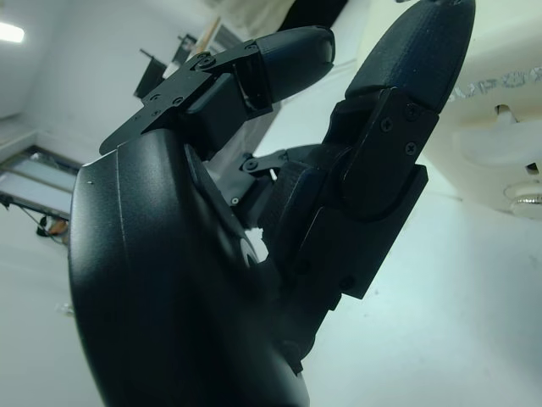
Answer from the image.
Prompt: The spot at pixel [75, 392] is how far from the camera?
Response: 1.5 m

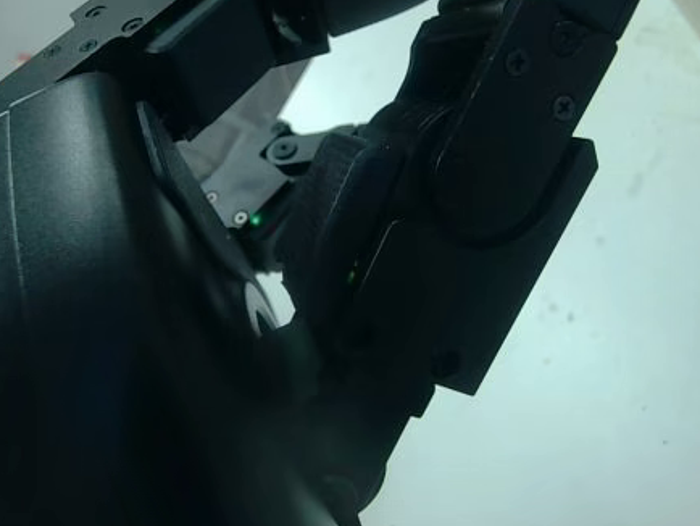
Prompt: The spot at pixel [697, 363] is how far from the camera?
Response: 0.2 m

